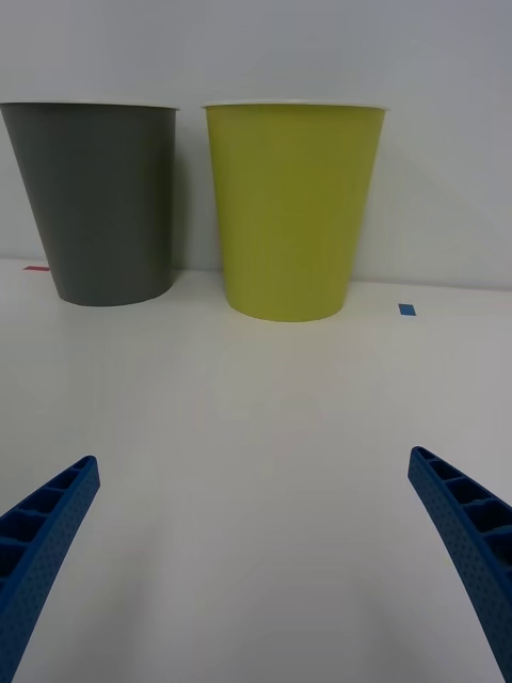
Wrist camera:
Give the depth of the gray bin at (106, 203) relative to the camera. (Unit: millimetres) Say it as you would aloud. Four hundred seventy millimetres.
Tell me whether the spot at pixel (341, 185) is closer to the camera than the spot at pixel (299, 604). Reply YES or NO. NO.
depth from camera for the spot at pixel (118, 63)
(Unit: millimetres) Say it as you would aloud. Five hundred fifty-two millimetres.
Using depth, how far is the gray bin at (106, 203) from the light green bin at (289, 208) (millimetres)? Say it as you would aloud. Two hundred nine millimetres.
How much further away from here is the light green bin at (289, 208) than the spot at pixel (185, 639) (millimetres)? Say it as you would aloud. Two hundred forty-two millimetres.
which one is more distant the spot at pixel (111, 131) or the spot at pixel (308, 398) The spot at pixel (111, 131).
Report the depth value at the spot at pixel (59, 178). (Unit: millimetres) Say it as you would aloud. Four hundred fifty-one millimetres.
